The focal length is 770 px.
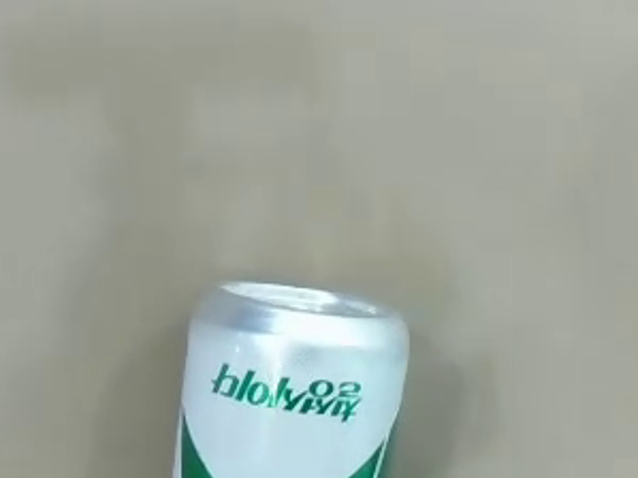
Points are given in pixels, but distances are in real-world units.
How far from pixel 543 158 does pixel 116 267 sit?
5.11 inches

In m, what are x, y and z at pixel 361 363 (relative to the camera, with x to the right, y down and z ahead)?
(0.009, 0.026, 0.162)

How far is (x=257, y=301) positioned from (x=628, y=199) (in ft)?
0.46

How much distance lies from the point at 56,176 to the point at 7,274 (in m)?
0.03

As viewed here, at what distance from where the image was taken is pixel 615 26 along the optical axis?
23.4 cm

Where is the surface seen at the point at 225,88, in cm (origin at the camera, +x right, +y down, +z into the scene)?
(-2.5, -4.1, 20.6)

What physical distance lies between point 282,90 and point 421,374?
9.1 cm

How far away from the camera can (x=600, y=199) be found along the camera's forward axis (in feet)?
0.77

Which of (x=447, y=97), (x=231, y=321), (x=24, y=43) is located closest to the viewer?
(x=231, y=321)

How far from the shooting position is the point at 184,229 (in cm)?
20.5

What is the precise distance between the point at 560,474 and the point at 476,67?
0.13 m

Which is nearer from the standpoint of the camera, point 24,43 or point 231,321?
point 231,321

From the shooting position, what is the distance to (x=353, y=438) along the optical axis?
16.1 centimetres

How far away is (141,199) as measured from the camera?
202 millimetres

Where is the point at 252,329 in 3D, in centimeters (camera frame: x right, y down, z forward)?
(-1.4, 1.9, 15.9)

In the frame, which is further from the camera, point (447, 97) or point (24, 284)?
point (447, 97)

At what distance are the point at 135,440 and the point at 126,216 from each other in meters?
0.06

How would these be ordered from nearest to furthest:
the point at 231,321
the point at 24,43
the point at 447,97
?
the point at 231,321 < the point at 24,43 < the point at 447,97

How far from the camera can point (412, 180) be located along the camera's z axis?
22.0 cm

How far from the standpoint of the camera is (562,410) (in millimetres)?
236

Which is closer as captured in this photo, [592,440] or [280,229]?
[280,229]

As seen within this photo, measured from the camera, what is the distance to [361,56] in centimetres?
21.5

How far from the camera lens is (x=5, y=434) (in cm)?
19.5
